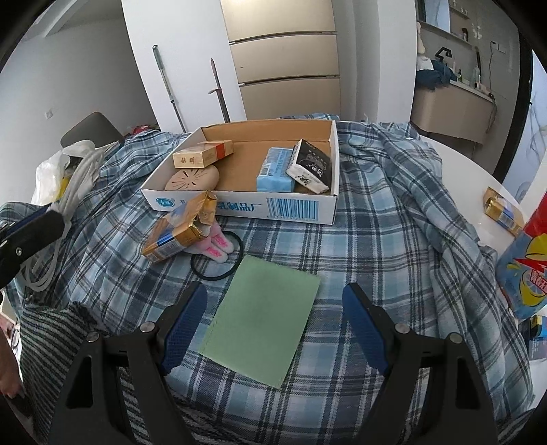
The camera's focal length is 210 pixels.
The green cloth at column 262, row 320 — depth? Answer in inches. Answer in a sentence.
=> In this image, the depth of the green cloth at column 262, row 320 is roughly 5.9 in.
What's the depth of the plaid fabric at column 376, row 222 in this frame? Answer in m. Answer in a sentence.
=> The plaid fabric at column 376, row 222 sits 0.204 m from the camera.
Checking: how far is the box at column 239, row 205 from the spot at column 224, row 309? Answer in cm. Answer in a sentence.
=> The spot at column 224, row 309 lies at a distance from the box at column 239, row 205 of about 10.5 cm.
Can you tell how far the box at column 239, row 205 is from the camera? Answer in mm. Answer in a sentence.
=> The box at column 239, row 205 lies at roughly 213 mm from the camera.
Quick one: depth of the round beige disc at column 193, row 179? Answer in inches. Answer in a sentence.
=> The distance from the camera to the round beige disc at column 193, row 179 is 10.6 in.
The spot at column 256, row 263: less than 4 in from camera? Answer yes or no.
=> no
